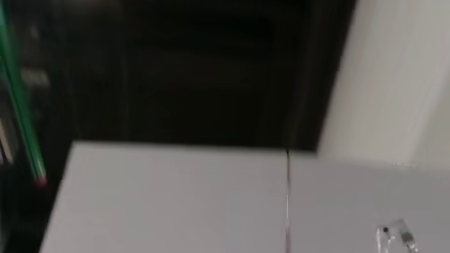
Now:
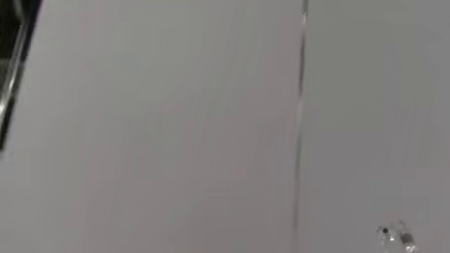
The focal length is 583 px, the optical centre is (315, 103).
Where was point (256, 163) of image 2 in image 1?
out of view
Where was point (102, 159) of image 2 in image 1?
out of view
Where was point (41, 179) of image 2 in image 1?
out of view
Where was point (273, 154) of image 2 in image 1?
out of view
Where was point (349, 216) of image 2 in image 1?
out of view
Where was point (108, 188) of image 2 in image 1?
out of view
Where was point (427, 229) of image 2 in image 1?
out of view
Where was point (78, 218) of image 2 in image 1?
out of view
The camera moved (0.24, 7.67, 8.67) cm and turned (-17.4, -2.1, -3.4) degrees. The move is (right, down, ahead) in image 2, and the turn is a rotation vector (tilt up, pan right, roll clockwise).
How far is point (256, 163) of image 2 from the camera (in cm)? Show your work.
In image 1: out of view, so can't triangulate
Estimated depth ≈ 79.4 cm
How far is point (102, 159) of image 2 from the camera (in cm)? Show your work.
In image 1: out of view, so can't triangulate
Estimated depth ≈ 77.1 cm
